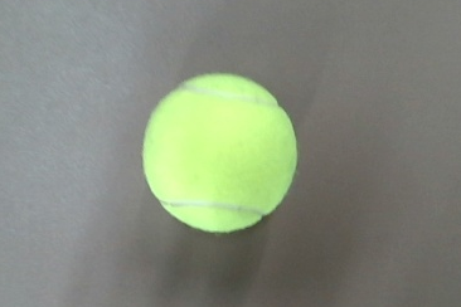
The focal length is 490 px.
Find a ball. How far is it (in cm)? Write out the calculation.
Pixel: (218, 152)
Endpoints: (172, 92), (267, 214)
Size in the image = sqrt((267 - 172)^2 + (214 - 92)^2) = 155 px
Actual size: about 6.0 cm
Distance = focal length * actual size / size in the image = 490 * 6.0 / 155 = 19.0 cm
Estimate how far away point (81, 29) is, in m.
0.215
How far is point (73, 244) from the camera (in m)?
0.228
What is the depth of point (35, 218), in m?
0.225
